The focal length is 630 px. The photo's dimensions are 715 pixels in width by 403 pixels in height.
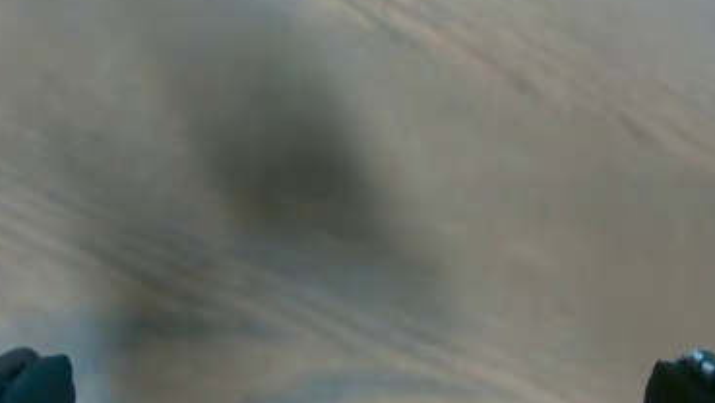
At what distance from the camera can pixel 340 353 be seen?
29.4 cm

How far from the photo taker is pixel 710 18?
0.462m

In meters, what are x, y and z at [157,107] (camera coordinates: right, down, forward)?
(-0.097, -0.046, 0.304)

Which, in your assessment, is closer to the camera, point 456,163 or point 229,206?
point 229,206

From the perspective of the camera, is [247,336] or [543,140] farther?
[543,140]

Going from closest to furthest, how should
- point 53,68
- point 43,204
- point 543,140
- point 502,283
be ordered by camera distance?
point 43,204
point 53,68
point 502,283
point 543,140

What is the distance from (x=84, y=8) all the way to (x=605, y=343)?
0.321 metres

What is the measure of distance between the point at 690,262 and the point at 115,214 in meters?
0.324

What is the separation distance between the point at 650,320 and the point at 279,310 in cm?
20.9

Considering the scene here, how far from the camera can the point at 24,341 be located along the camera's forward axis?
0.837ft

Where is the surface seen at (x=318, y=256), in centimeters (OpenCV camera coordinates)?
(-1.9, 2.6, 30.5)

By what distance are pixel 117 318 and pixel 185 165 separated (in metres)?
0.076

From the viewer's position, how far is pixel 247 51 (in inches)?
12.99

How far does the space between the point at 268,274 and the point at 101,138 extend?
0.100 metres

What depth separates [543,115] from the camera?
379mm

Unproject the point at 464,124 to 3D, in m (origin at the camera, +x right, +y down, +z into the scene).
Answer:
(0.061, -0.044, 0.358)

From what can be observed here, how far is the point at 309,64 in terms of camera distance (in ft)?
1.113

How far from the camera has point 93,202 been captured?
0.922 feet

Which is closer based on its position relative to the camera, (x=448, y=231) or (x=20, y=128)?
(x=20, y=128)

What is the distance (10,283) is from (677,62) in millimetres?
426

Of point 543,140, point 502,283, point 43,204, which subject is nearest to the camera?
point 43,204

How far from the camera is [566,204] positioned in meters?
0.362

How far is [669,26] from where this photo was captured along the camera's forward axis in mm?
444
